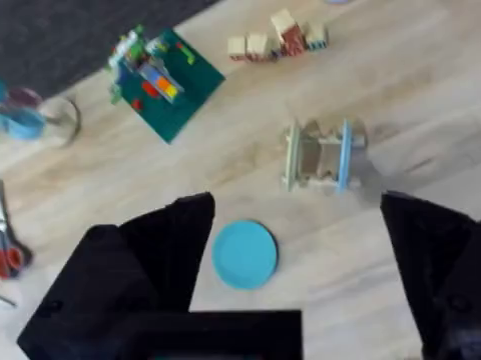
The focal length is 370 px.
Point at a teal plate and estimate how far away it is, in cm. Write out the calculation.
Pixel: (246, 254)
Opposite edges: (245, 220), (245, 288)
Apparent size = 288 - 220 = 68 px
Physical size ≈ 11.2 cm
Distance from the camera = focal length · physical size / apparent size = 370 · 11.2 / 68 = 60.9 cm
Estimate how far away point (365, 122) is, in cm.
58.6
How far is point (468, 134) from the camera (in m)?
0.55
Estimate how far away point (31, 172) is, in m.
0.74
